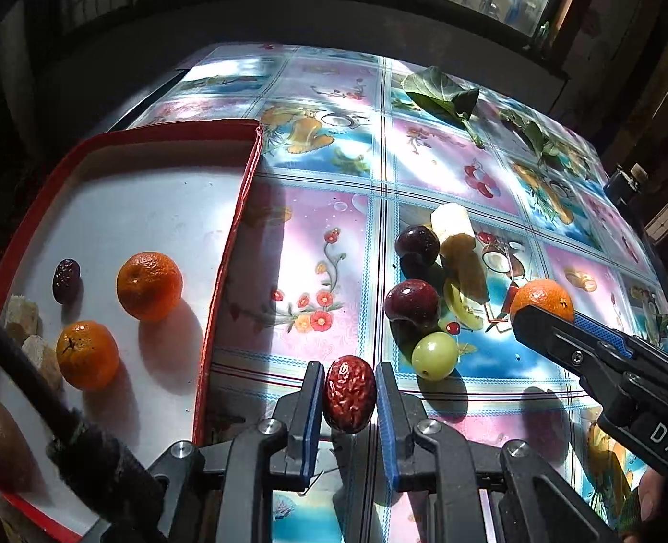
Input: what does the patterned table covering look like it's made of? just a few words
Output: shiny plastic or vinyl
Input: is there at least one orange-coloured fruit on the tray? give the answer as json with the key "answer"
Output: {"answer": "yes"}
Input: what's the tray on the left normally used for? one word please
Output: serving
Input: depth from camera for the green grape @ (435, 356)
Output: 13 centimetres
Input: How far off is the spot at (114, 201) from whoever took this picture?
Output: 19 centimetres
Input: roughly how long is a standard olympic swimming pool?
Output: an olympic swimming pool is 50 metres long.
Input: Is the wrinkled red jujube @ (349, 394) set back farther from the camera than the red-rimmed tray @ (231, 238)?
Output: nope
